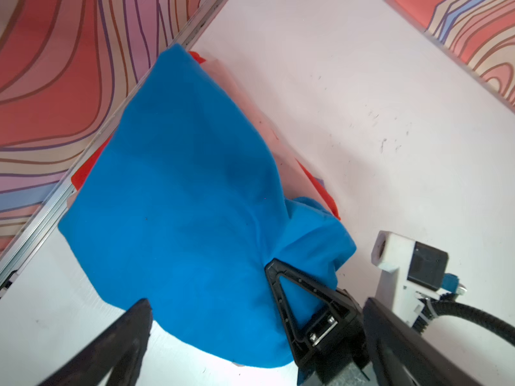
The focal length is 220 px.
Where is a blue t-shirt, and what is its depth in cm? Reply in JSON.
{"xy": [187, 200], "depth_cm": 16.1}
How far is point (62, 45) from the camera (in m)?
0.21
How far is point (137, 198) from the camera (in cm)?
15.5
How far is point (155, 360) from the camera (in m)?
0.26
